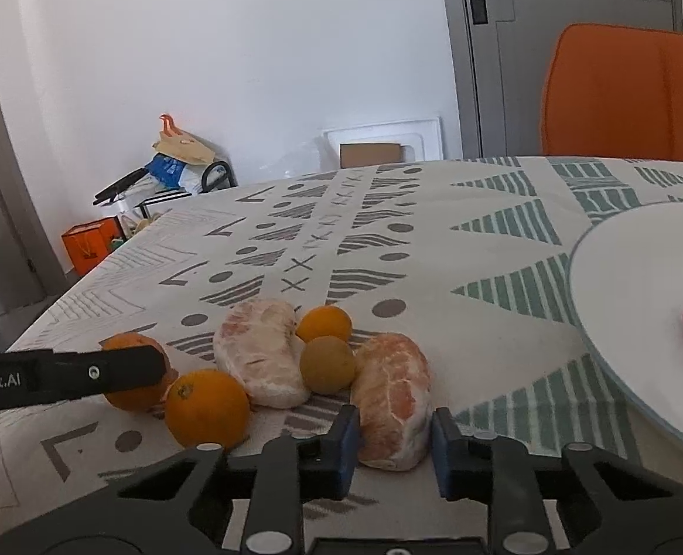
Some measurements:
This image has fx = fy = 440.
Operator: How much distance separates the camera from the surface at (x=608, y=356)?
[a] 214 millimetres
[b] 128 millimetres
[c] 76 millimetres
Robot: b
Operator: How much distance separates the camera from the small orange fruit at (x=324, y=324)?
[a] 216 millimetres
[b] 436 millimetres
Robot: a
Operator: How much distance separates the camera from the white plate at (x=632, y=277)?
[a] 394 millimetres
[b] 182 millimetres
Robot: b
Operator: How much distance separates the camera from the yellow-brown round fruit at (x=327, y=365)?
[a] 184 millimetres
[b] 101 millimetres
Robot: a
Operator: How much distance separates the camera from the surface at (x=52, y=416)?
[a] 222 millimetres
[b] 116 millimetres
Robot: a
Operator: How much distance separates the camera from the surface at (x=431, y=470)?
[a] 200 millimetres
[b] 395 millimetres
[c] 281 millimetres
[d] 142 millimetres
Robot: d
